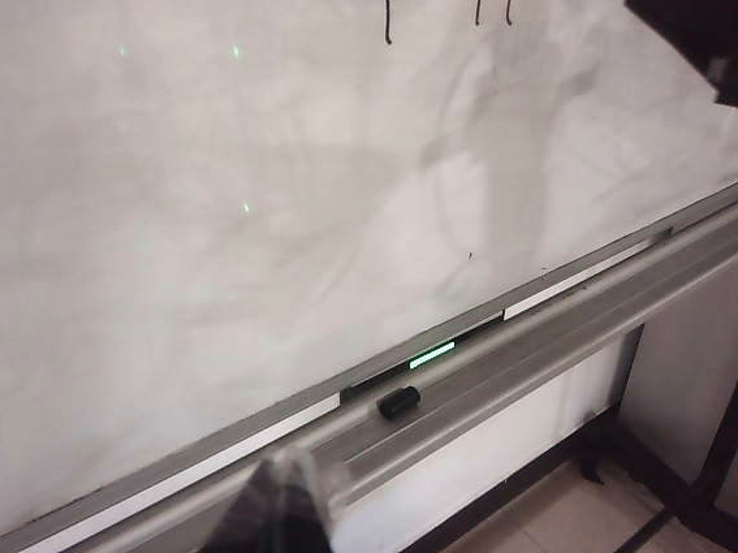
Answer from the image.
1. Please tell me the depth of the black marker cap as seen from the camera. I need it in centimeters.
46.9
